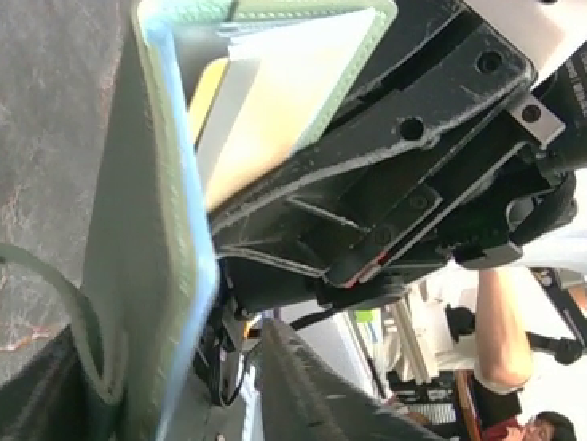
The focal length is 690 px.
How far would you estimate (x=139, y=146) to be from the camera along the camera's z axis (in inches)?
4.57

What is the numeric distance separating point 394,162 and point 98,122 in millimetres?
199

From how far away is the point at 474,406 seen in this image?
3379 millimetres

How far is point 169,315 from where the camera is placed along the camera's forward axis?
0.099 m

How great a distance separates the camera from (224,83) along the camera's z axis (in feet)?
0.507

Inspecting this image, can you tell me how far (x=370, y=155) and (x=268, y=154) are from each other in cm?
3.8

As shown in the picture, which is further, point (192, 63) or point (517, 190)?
point (517, 190)

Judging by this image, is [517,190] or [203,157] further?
[517,190]

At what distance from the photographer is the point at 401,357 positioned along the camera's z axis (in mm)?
1499

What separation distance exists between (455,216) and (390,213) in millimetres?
130

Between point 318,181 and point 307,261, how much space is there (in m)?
0.036

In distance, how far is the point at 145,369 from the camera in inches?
4.19

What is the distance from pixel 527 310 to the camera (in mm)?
1373

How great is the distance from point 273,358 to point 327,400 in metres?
0.020

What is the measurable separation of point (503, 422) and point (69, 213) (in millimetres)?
3508

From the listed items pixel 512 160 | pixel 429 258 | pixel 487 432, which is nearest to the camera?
pixel 512 160

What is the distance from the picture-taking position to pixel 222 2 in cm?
14.8

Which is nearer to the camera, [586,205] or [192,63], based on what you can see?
[192,63]

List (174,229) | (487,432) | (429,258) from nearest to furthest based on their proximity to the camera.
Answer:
1. (174,229)
2. (429,258)
3. (487,432)

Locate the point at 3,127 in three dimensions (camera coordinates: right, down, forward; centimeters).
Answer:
(-12.8, -4.2, 29.1)

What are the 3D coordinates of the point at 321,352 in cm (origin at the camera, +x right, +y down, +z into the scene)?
(2.7, 14.2, 74.9)

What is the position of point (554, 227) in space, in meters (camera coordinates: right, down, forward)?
(0.138, 0.004, 0.398)

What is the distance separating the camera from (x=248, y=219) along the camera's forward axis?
21.1cm
